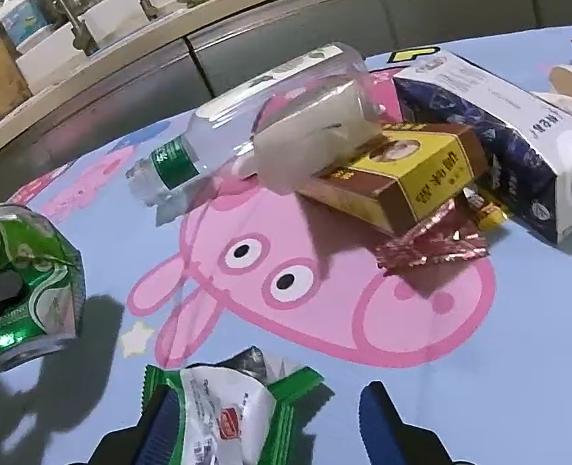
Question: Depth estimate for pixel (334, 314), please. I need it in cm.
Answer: 19.8 centimetres.

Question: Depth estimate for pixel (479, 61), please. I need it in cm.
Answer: 35.1 centimetres.

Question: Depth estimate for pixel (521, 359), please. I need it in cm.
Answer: 14.3 centimetres.

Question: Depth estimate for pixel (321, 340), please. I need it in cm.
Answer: 18.9 centimetres.

